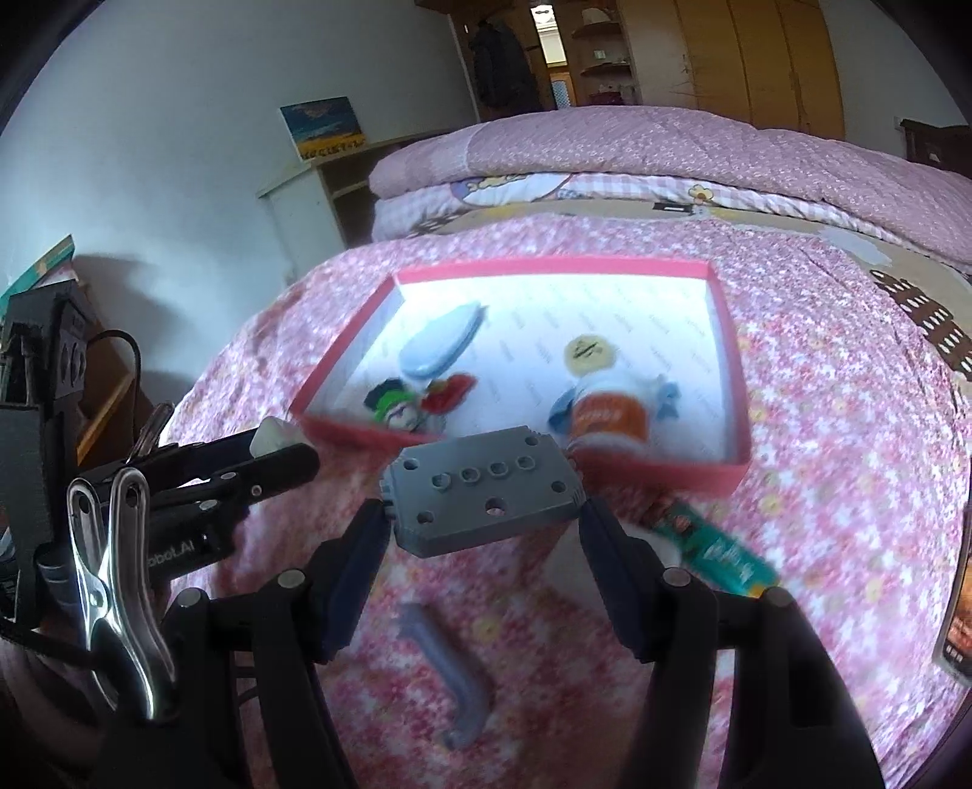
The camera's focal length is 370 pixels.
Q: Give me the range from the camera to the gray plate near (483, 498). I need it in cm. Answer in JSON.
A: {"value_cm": 11.6}
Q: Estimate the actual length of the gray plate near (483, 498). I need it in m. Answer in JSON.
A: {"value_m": 0.064}
